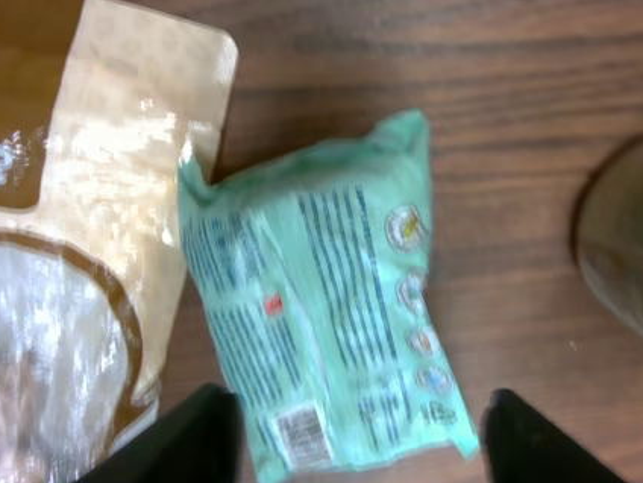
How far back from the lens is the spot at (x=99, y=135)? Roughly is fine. 0.14m
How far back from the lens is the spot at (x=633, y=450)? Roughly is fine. 0.19m
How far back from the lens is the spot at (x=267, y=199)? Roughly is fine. 0.13m
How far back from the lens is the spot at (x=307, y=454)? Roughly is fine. 0.17m
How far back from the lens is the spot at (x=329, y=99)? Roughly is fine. 0.15m
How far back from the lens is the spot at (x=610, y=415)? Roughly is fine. 0.19m
